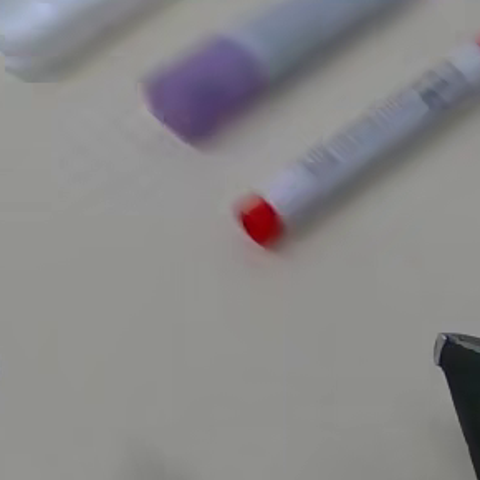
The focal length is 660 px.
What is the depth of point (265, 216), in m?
0.190
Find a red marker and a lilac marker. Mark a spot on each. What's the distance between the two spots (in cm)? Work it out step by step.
Red marker: pixel (474, 67), depth ≈ 21.1 cm
Lilac marker: pixel (202, 91), depth ≈ 22.7 cm
Offset across the image ≈ 8.8 cm
Depth offset = 22.7 − 21.1 = 1.6 cm
Distance = √(offset across the image² + depth offset²) = √(8.8² + 1.6²) = 8.9 cm
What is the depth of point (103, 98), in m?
0.246
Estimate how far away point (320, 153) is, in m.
0.202
